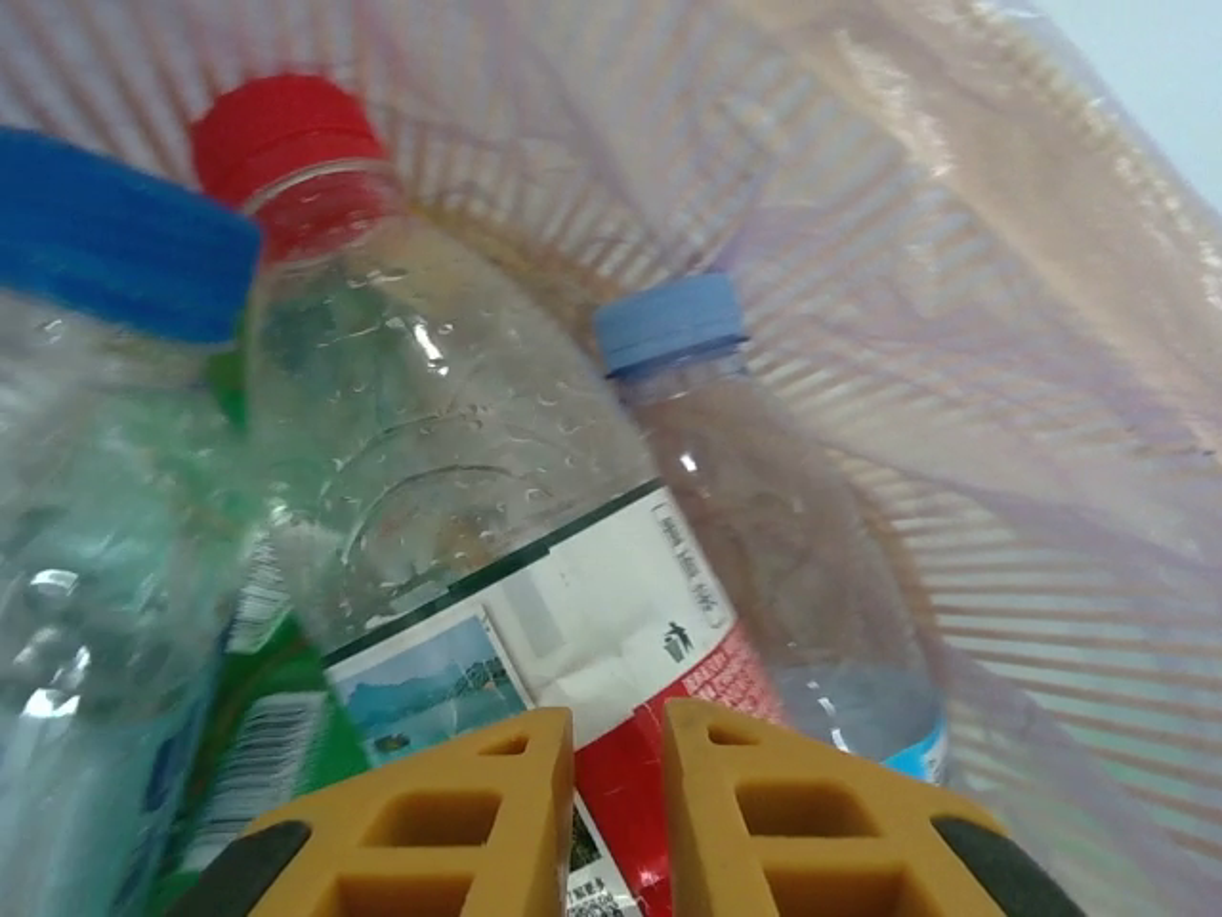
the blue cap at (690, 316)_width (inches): 0.6
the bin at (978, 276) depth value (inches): 4.9
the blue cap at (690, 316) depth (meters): 0.153
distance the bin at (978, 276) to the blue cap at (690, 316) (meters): 0.053
